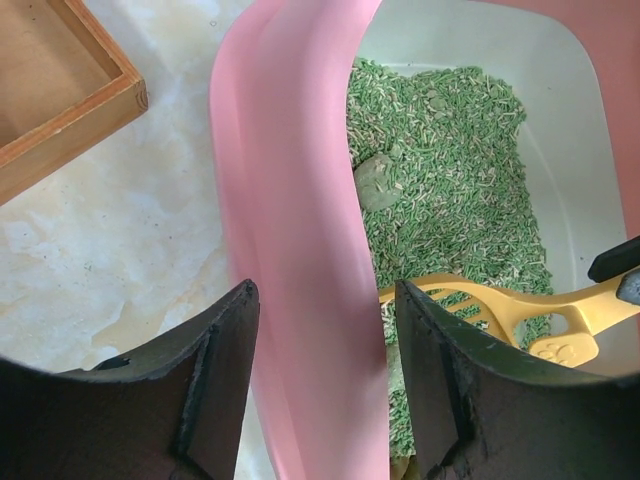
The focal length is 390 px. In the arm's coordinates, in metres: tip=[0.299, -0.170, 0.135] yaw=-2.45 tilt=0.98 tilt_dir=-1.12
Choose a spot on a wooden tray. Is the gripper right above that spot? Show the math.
Wooden tray: at (72, 89)
Where the gripper would land: (327, 290)
Error right in the image ≈ -0.117 m
Error up in the image ≈ 0.110 m
Image right, in the arm's axes = (cos(yaw), sin(yaw)) = (cos(-2.45), sin(-2.45)) = (-0.770, -0.638)
Image up, in the arm's axes = (-sin(yaw), cos(yaw)) = (0.638, -0.770)
Move = error right × image right + error up × image up = -0.117 × (-0.770, -0.638) + 0.110 × (0.638, -0.770) = (0.160, -0.010) m
Goal = tip + move = (0.299, -0.170) + (0.160, -0.010) = (0.459, -0.180) m
Distance to move = √(0.160² + (-0.010)²) = 0.160 m
Lined up (within 0.02 m)? 0.160 ≥ 0.02, so no
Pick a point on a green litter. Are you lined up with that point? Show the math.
Green litter: at (443, 127)
Where the gripper would land: (327, 290)
Error right in the image ≈ 0.128 m
Error up in the image ≈ 0.115 m
Image right, in the arm's axes = (cos(yaw), sin(yaw)) = (cos(-2.45), sin(-2.45)) = (-0.770, -0.638)
Image up, in the arm's axes = (-sin(yaw), cos(yaw)) = (0.638, -0.770)
Move = error right × image right + error up × image up = 0.128 × (-0.770, -0.638) + 0.115 × (0.638, -0.770) = (-0.025, -0.170) m
Goal = tip + move = (0.299, -0.170) + (-0.025, -0.170) = (0.274, -0.340) m
Distance to move = √((-0.025)² + (-0.170)²) = 0.172 m
Lined up (within 0.02 m)? 0.172 ≥ 0.02, so no
